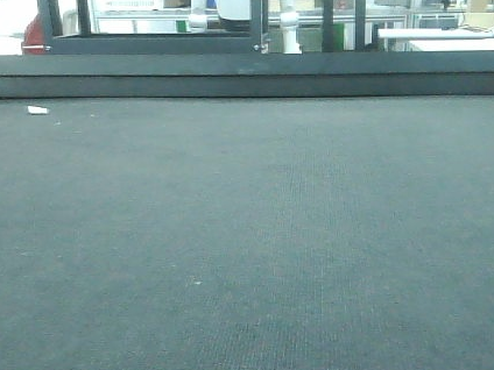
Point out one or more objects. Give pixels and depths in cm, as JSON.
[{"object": "dark grey carpet mat", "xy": [472, 261], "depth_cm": 42.9}, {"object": "dark metal frame rack", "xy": [256, 42], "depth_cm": 181.1}]
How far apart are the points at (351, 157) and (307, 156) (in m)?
0.055
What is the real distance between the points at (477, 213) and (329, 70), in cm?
63.3
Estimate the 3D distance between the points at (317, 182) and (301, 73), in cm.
51.3
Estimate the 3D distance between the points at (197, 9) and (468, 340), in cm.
306.3
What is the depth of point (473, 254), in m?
0.437
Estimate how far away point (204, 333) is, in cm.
34.6
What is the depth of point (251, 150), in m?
0.751
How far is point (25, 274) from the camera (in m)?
0.428
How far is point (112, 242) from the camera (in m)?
0.479
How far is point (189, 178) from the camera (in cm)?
65.4
